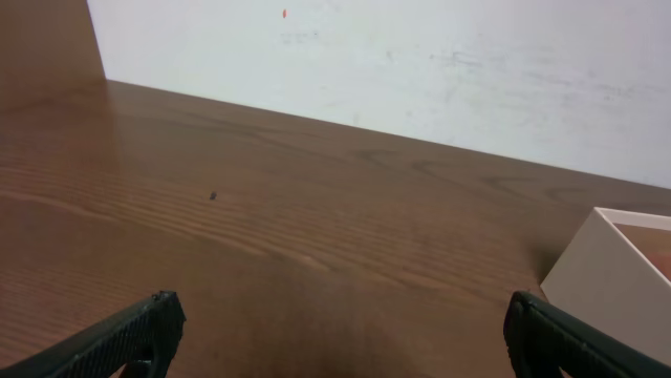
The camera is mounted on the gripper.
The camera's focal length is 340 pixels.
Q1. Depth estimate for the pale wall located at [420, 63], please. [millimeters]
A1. ~541 millimeters

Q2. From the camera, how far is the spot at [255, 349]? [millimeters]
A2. ~255 millimeters

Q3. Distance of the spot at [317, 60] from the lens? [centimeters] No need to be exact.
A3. ~57 centimeters

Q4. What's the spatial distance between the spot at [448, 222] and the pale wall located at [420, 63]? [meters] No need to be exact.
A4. ~0.27 meters

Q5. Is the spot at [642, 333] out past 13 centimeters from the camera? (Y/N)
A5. Y

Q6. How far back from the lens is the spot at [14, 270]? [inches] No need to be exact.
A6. ~11 inches

